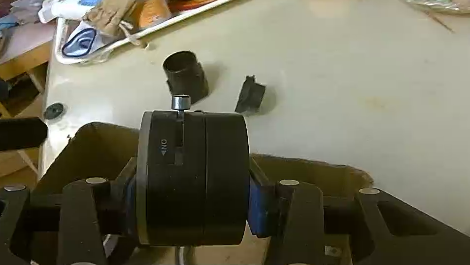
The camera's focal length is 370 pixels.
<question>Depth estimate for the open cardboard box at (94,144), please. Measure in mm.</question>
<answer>Its depth is about 318 mm.</answer>
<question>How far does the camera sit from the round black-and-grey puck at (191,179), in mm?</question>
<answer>Estimated at 106 mm.</answer>
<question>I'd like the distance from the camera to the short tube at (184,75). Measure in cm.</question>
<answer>Close to 39.4 cm.</answer>
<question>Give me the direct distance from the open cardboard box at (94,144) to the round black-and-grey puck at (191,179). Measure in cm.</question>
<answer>I get 23.1 cm.</answer>
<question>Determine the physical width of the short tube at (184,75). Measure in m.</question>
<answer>Somewhere near 0.041 m.</answer>
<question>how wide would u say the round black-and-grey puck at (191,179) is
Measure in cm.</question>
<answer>3.4 cm</answer>
